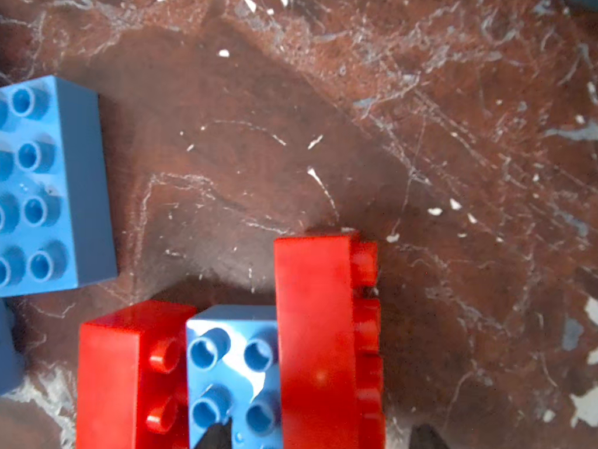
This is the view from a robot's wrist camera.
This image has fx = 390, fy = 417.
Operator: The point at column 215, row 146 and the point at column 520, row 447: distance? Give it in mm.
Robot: 129
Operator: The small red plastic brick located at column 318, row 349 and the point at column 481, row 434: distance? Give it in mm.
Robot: 61
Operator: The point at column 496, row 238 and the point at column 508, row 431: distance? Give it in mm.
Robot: 54
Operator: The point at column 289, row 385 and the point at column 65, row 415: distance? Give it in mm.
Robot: 103
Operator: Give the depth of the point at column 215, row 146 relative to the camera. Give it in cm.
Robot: 13.6
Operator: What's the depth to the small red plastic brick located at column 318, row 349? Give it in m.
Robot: 0.100
